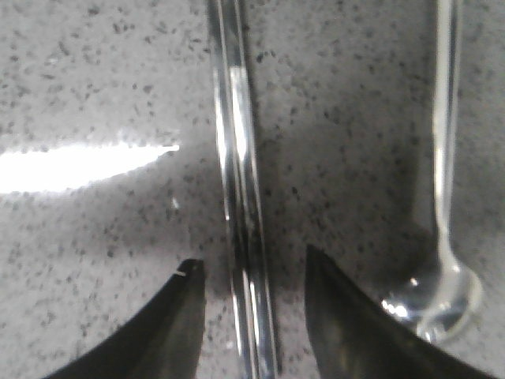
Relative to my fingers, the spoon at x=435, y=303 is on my right.
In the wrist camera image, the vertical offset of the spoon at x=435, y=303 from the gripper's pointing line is 0.022 meters down.
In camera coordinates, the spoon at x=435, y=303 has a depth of 0.145 meters.
